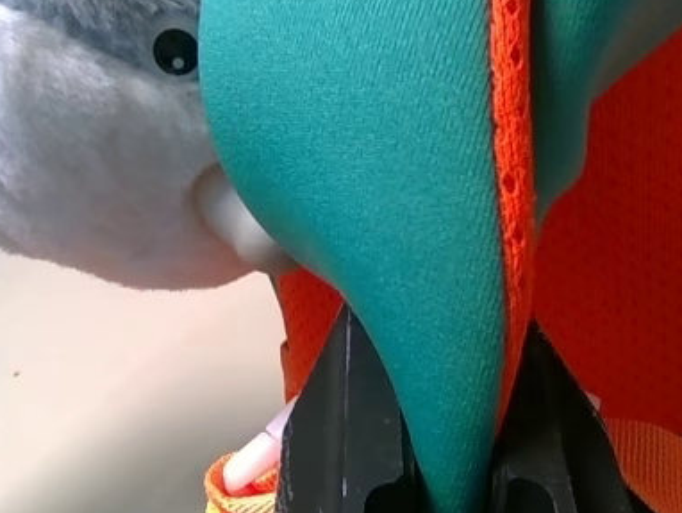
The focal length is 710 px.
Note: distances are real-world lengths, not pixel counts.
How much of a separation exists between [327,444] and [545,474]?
0.082 feet

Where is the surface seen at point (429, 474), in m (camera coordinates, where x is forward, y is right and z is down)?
(0.079, 0.010, 0.025)

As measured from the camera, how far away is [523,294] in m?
0.075

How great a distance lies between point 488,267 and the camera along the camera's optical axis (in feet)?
0.239

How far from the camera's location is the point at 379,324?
81mm

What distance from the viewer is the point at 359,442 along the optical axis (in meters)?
0.080

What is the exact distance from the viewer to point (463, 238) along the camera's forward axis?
73mm

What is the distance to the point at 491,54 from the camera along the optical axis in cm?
7.0

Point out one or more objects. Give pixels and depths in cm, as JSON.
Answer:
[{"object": "teal strap", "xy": [361, 63], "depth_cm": 7.5}]

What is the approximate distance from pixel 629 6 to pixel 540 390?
0.151ft

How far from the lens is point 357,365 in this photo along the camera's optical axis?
0.297 ft

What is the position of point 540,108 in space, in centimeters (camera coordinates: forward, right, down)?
(7.4, 2.1, -1.6)

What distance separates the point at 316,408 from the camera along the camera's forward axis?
0.088 meters
